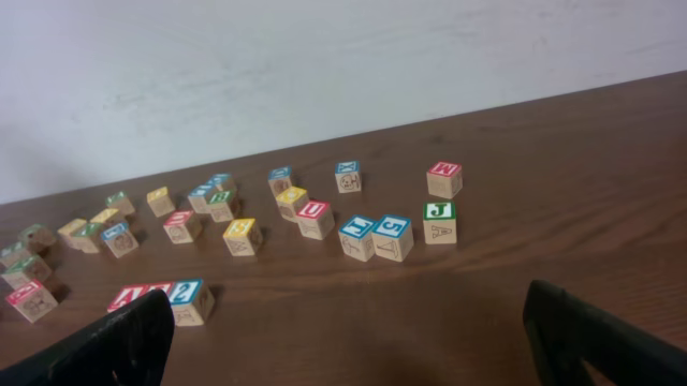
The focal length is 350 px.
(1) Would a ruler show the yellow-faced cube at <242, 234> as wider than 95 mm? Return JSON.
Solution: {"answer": false}
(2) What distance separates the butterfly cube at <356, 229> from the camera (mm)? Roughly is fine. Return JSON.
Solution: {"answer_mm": 343}
